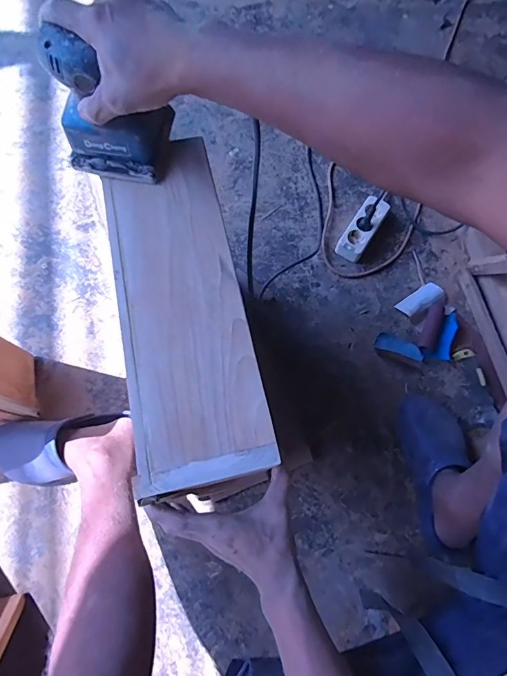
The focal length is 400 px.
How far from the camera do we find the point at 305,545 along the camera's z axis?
0.68 m

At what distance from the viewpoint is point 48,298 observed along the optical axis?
32.24 inches

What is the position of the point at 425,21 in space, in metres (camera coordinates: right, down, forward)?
(0.487, -0.896, 1.127)

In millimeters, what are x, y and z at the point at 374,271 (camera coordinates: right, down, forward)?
(261, -142, 856)

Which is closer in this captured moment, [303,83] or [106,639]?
[303,83]

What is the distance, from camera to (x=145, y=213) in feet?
1.48

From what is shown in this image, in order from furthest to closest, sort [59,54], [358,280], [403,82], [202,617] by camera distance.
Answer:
[358,280]
[202,617]
[59,54]
[403,82]

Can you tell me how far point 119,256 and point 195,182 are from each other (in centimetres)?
12.6

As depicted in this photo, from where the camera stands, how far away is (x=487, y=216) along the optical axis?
0.792ft

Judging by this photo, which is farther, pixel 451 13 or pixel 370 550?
pixel 451 13

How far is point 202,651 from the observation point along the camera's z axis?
2.052ft

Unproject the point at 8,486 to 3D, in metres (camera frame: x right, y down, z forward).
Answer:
(-0.432, 0.263, 0.701)

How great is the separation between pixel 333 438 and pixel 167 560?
35.5cm

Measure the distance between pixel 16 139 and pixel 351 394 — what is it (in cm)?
96.4

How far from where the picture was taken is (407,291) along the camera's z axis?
2.734 feet

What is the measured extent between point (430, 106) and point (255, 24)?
113.5 centimetres

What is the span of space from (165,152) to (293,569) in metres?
0.47

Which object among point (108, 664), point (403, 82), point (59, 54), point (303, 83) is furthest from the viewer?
point (108, 664)

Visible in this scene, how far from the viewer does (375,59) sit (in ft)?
0.84

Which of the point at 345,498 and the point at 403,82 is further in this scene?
the point at 345,498

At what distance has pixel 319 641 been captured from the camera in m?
0.38

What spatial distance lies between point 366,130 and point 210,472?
0.30 m

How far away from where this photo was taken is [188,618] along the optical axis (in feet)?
2.10
